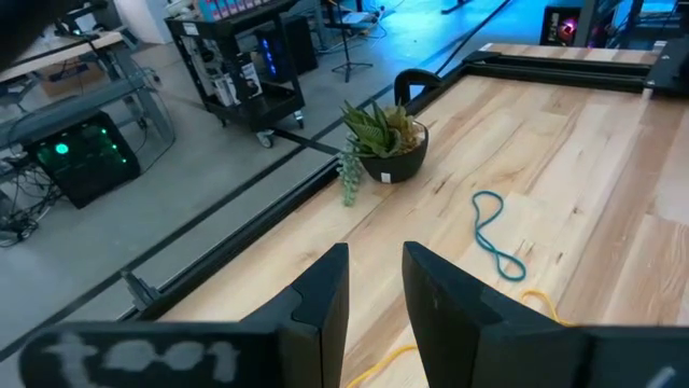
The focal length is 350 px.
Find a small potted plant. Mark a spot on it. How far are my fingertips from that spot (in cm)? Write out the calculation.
Where the fingertips would meet: at (379, 258), depth: about 11.0 cm
Small potted plant: at (385, 146), depth: about 44.3 cm
Forward = object depth - fingertip depth = 44.3 - 11.0 = 33.3 cm
Right of the fingertips: about 4.0 cm
Down from the fingertips: about -8.4 cm
Distance = sqrt(forward^2 + right^2 + down^2) = sqrt(33.3^2 + 4.0^2 + (-8.4)^2) = 34.6 cm
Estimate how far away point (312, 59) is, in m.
3.563
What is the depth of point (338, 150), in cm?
226.5
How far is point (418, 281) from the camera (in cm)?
8.9
